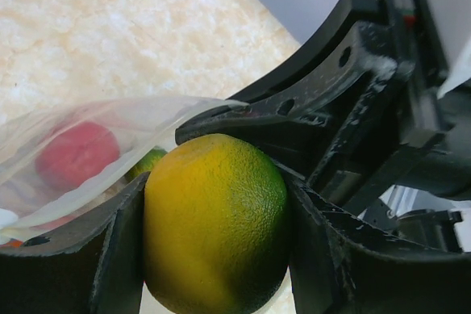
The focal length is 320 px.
yellow-green toy fruit in view	1
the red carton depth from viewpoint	Can't see any red carton
